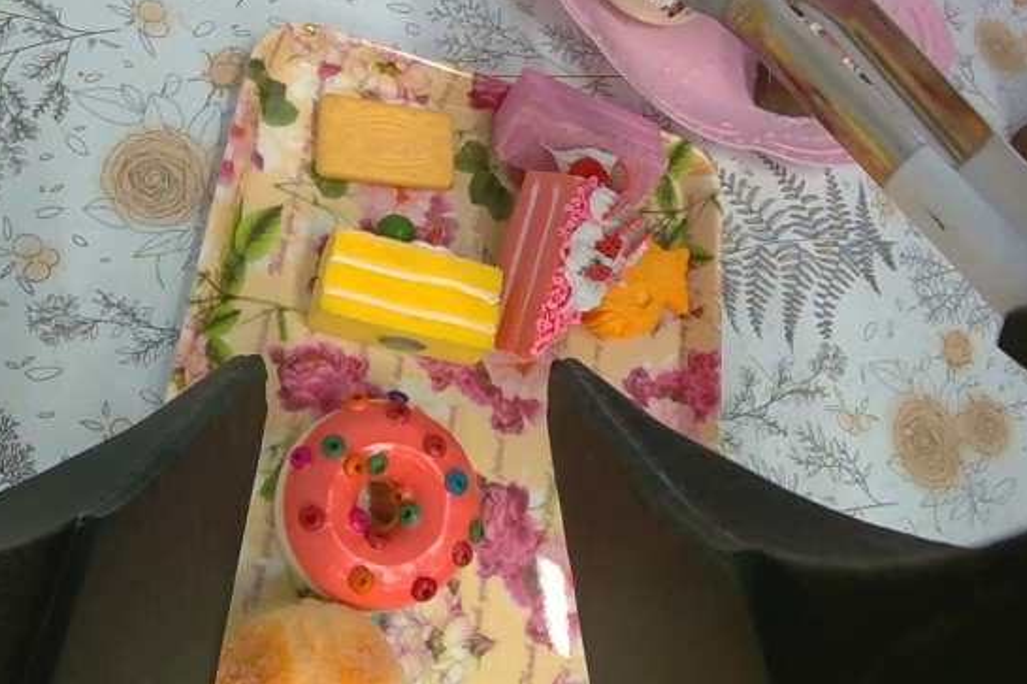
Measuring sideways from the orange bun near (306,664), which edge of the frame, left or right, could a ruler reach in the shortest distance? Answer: Left.
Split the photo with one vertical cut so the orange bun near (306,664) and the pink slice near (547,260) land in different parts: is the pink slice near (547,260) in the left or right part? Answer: Right.
